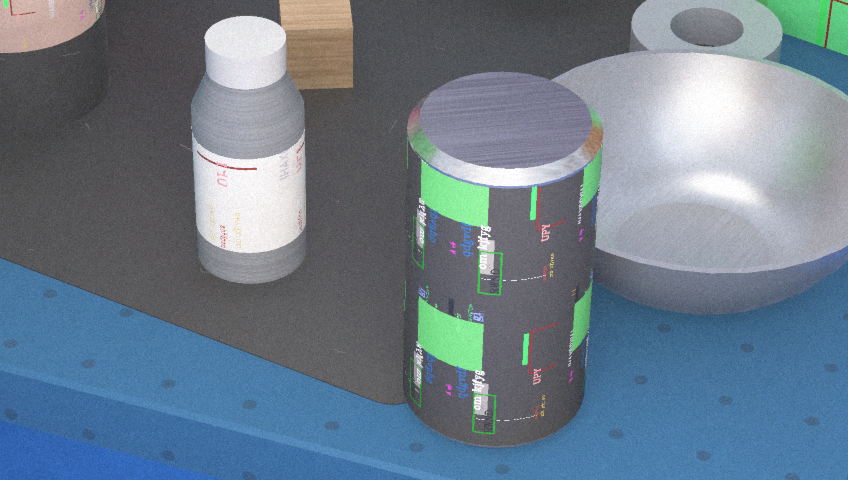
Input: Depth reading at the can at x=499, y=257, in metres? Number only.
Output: 0.812
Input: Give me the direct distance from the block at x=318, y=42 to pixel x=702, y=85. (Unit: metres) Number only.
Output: 0.166
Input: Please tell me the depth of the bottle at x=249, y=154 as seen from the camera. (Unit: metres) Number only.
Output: 0.906
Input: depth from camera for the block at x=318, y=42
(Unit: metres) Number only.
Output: 1.037
